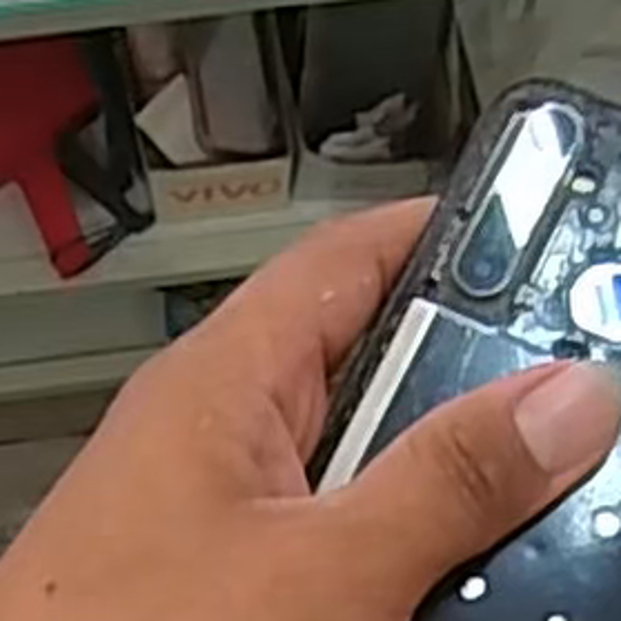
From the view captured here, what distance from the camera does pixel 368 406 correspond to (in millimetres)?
271

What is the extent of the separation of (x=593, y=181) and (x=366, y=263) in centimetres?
4.6

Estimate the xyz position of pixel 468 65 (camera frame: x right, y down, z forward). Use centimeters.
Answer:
(10.1, -15.6, 99.2)

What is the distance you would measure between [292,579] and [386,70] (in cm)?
81.2

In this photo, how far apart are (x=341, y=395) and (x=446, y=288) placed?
2.8 cm

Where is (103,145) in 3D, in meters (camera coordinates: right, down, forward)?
(-0.142, -0.113, 1.038)

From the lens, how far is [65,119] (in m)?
1.034

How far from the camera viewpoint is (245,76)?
39.99 inches

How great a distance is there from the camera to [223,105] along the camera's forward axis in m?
0.999

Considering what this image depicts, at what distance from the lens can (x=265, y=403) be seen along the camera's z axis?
250 mm

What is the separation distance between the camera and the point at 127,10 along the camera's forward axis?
85.5 centimetres

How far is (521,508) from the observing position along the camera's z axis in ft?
0.817

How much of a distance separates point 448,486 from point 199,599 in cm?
4.6

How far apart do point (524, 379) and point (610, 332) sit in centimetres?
2.4

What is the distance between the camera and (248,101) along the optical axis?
100.8 centimetres

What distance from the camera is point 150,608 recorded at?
22.0 centimetres

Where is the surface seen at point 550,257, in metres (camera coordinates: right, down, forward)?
(0.044, -0.009, 0.279)

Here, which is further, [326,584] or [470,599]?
[470,599]
